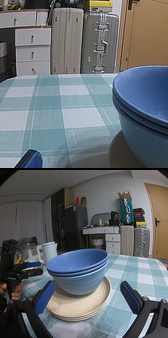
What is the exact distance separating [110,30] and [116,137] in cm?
185.3

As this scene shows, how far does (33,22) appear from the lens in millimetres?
1881

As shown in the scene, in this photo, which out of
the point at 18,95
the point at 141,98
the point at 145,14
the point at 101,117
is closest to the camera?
the point at 141,98

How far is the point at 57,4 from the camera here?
1.890 meters

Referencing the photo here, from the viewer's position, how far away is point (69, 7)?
1.907 meters

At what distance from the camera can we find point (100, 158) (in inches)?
11.48

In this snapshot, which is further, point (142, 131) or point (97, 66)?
point (97, 66)

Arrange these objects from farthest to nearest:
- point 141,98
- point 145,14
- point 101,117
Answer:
point 145,14 → point 101,117 → point 141,98

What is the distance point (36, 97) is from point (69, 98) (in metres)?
0.104

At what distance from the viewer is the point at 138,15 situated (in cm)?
272.2

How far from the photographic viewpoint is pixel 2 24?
1.826 metres

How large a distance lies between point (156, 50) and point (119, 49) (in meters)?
0.714

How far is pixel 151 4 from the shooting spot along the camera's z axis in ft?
8.795

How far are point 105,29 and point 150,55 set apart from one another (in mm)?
1396

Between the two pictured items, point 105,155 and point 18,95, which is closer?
point 105,155

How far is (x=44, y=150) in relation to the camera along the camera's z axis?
1.008ft

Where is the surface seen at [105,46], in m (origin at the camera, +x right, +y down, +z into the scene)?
(0.233, -0.436, 2.026)

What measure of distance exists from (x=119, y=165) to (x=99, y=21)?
6.184 feet

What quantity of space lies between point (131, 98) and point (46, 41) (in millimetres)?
1854

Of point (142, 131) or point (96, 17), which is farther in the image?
point (96, 17)

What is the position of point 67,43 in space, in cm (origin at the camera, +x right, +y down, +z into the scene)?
(-19.9, -45.0, 198.9)

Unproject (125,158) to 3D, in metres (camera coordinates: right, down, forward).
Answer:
(0.058, 0.106, 0.236)

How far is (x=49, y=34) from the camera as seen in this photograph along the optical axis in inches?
76.63
